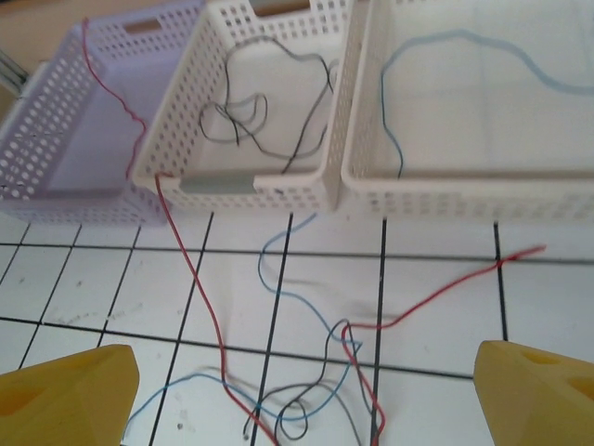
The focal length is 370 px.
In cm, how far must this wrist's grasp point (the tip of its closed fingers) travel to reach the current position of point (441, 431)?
24.4

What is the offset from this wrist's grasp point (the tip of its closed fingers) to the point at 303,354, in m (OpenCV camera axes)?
(0.004, 0.081, 0.238)

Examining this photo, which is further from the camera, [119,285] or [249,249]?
[119,285]

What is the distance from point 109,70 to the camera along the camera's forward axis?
2.082 ft

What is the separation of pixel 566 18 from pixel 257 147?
1.242 feet

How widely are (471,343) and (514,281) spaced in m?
0.07

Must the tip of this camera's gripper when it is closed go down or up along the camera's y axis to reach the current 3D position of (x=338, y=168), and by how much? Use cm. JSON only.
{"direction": "up", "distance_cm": 9.0}

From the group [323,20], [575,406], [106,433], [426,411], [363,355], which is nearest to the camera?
[575,406]

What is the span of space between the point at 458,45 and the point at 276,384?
1.412 ft

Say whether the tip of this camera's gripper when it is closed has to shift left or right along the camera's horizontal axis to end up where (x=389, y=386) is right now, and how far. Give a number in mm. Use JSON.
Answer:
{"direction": "right", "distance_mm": 74}

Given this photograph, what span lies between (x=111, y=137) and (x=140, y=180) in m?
0.23

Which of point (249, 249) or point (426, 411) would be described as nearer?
point (426, 411)

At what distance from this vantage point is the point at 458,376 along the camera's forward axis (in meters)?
0.29

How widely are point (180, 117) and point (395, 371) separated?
1.200 feet

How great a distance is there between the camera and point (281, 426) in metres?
0.30

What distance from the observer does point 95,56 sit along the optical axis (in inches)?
24.25

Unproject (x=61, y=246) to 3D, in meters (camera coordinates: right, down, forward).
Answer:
(-0.313, 0.026, 0.484)

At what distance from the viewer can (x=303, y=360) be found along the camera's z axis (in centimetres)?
32.8

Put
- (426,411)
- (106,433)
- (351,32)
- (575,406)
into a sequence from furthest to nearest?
(351,32) → (426,411) → (106,433) → (575,406)

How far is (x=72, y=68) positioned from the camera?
58.2cm

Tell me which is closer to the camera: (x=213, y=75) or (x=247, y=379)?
(x=247, y=379)

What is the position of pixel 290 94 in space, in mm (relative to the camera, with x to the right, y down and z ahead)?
(-8, -173, 479)

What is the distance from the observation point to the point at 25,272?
48.2cm

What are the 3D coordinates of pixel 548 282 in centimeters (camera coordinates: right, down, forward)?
(20.7, 4.6, 29.9)

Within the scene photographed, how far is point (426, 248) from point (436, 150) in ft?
0.36

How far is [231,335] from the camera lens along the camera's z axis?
35.9 cm

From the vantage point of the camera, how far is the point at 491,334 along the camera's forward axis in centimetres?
29.5
